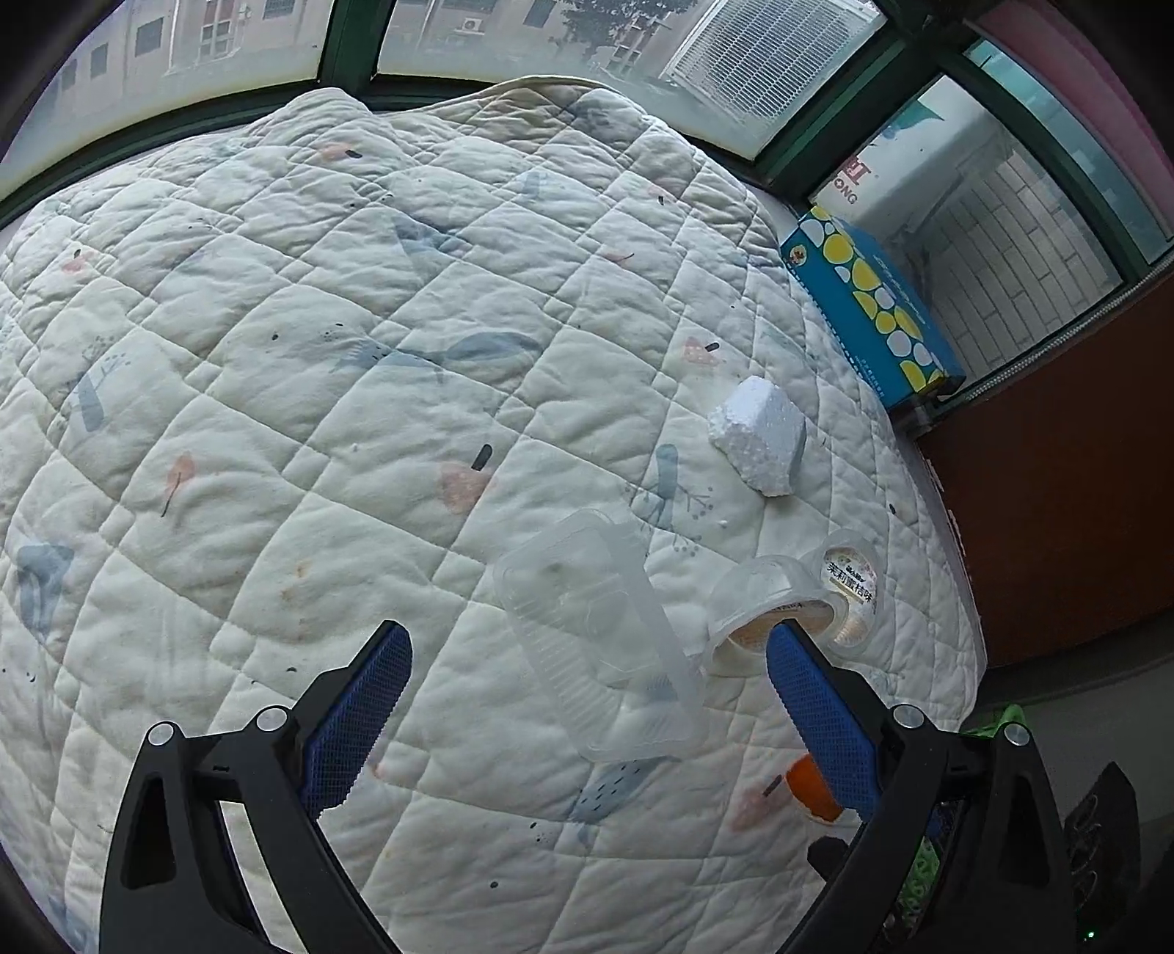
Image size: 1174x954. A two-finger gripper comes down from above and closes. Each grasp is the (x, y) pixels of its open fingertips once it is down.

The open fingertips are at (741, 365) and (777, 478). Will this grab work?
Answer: No

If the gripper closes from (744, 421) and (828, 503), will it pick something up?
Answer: No

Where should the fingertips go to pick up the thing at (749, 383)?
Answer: [[708, 389], [799, 484]]

